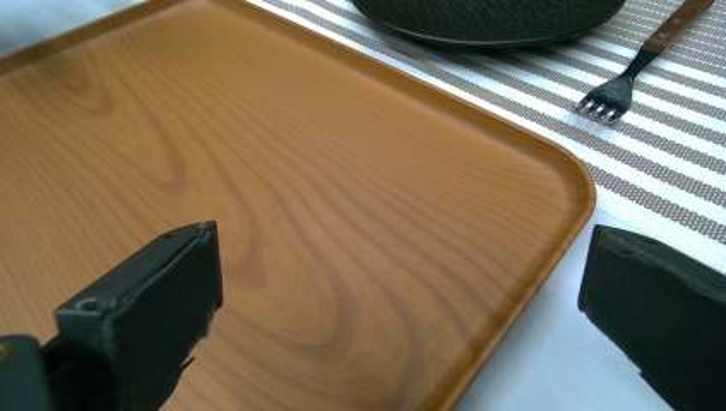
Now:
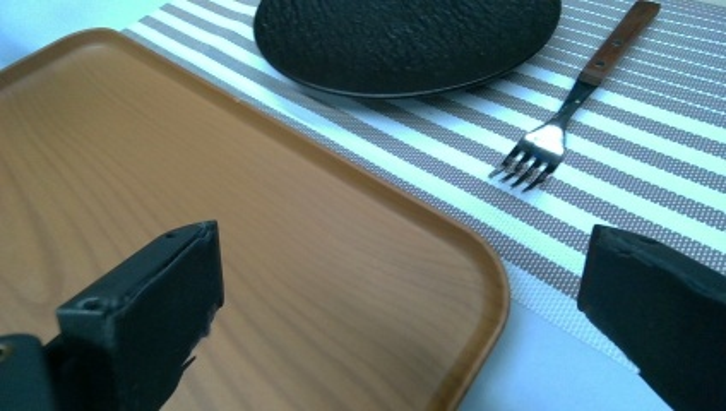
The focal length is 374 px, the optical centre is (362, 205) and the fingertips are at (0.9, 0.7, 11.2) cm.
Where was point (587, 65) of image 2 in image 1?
[651, 36]
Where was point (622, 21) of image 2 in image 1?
[681, 6]
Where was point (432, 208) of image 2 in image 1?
[520, 126]
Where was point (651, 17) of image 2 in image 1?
[706, 7]
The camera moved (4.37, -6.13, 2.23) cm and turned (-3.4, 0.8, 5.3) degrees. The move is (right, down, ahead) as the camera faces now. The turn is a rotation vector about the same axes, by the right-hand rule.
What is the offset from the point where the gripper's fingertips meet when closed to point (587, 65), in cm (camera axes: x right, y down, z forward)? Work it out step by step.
Same point in image 1: (651, 36)
Lens distortion: small
Corrected for the turn = (651, 36) rotated by (3.4, -0.8, -5.3) degrees = (633, -16)
Shift in y = -16 - 65 = -81 px
Pixels from centre = -16 - 205 = -221 px
Depth = (focal length × move down - pixels from centre × move ahead) / shift = (374 × (-6.13) - (-221) × 2.23) / (-81) = (-2292.62 - (-492.83)) / (-81) = -1799.79 / (-81) = 22.2 cm
Right of the camera ≈ 13.5 cm
Down from the camera ≈ -8.4 cm
Offset = (right, down, depth) - fingertips = (13.5, -8.4, 22.2) - (0.9, 0.7, 11.2) = (12.6, -9.1, 11.0) cm
Is that point where the fingertips would close? no
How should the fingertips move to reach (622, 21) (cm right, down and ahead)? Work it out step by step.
Same point in image 1: (681, 6)
Lens distortion: small
Corrected for the turn = (681, 6) rotated by (3.4, -0.8, -5.3) degrees = (662, -50)
Shift in y = -50 - 21 = -71 px
Pixels from centre = -50 - 205 = -255 px
Depth = (focal length × move down - pixels from centre × move ahead) / shift = (374 × (-6.13) - (-255) × 2.23) / (-71) = (-2292.62 - (-568.65)) / (-71) = -1723.97 / (-71) = 24.3 cm
Right of the camera ≈ 17.1 cm
Down from the camera ≈ -12.1 cm
Offset = (right, down, depth) - fingertips = (17.1, -12.1, 24.3) - (0.9, 0.7, 11.2) = (16.2, -12.8, 13.1) cm
Is that point where the fingertips would close? no
